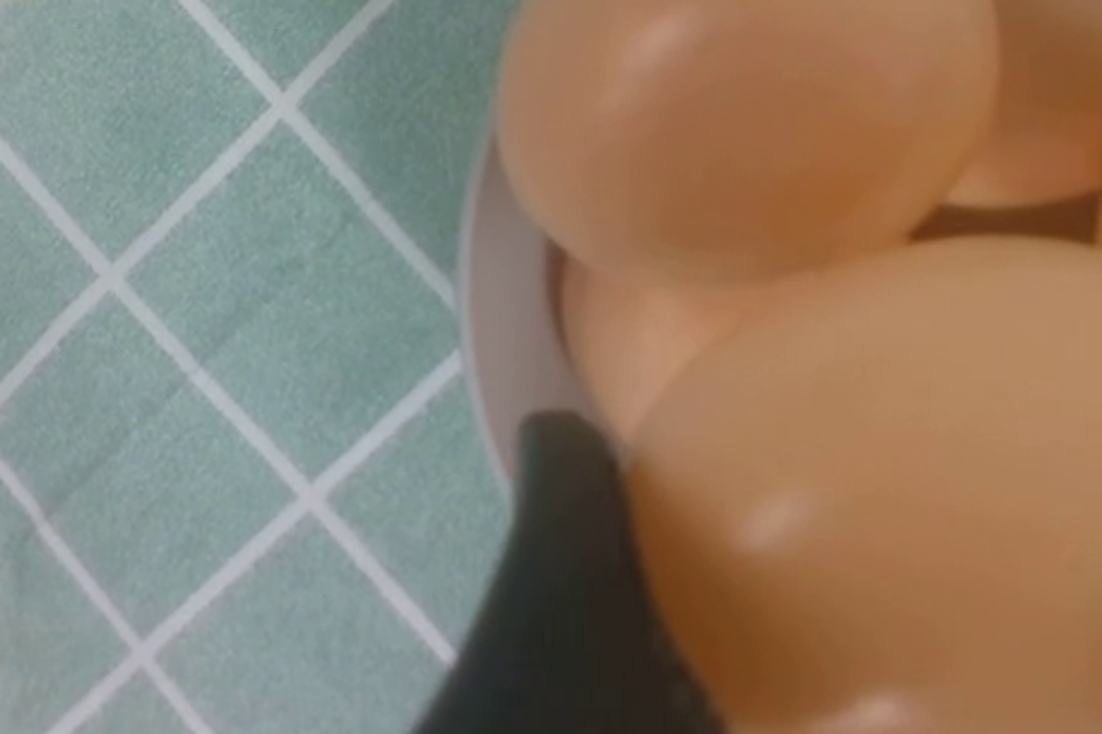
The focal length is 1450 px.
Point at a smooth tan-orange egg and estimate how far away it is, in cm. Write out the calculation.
Pixel: (747, 80)
Edges: (502, 75), (995, 61)
Apparent span = √((995 − 502)² + (75 − 61)²) = 493 px
Real span ≈ 4.7 cm
Depth = focal length × real span ÷ apparent span = 1450 × 4.7 ÷ 493 = 13.8 cm
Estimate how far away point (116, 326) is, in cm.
23.8
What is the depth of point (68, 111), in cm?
23.7
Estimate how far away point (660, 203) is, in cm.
14.1
